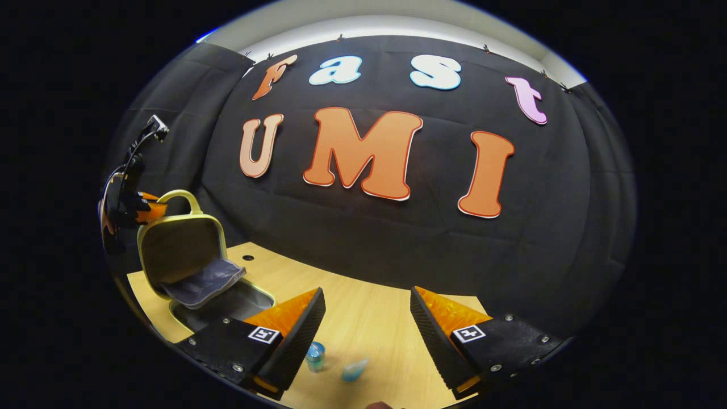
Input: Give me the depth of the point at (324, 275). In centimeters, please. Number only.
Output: 65.4
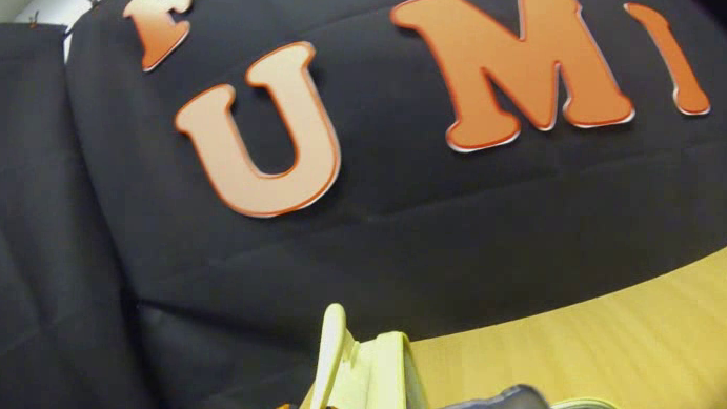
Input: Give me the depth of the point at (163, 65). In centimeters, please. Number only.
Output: 61.1
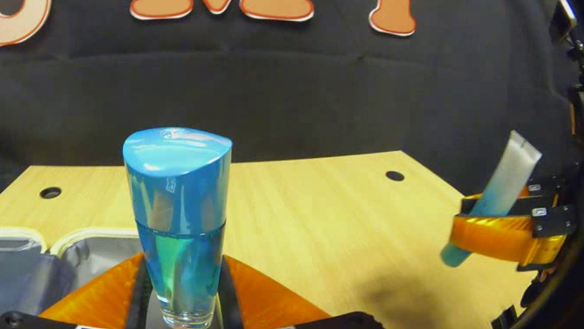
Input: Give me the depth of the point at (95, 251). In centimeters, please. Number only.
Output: 35.1
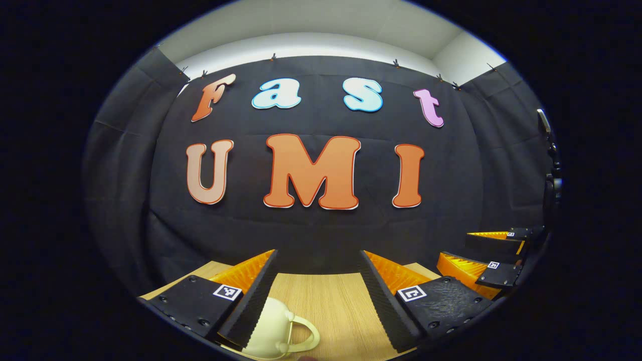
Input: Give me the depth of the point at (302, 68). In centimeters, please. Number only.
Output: 58.2
